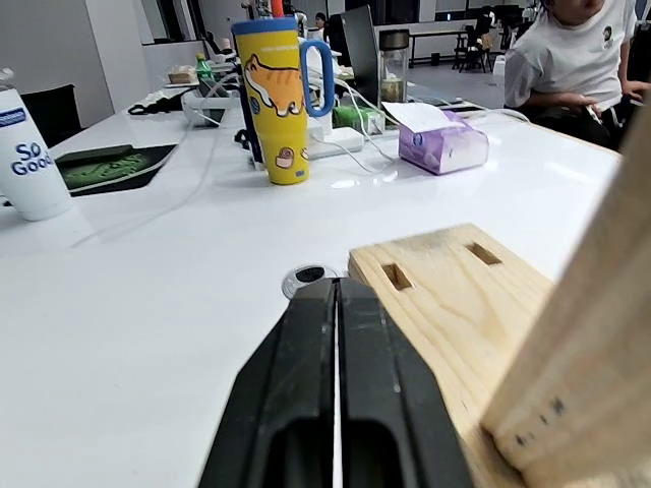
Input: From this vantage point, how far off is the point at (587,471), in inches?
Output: around 3.9 in
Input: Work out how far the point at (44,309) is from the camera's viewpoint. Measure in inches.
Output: around 11.0 in
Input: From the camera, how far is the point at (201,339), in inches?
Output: around 9.5 in
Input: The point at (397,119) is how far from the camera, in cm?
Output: around 46.4 cm
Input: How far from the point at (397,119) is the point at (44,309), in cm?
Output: around 48.2 cm
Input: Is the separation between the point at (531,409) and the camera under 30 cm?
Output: yep
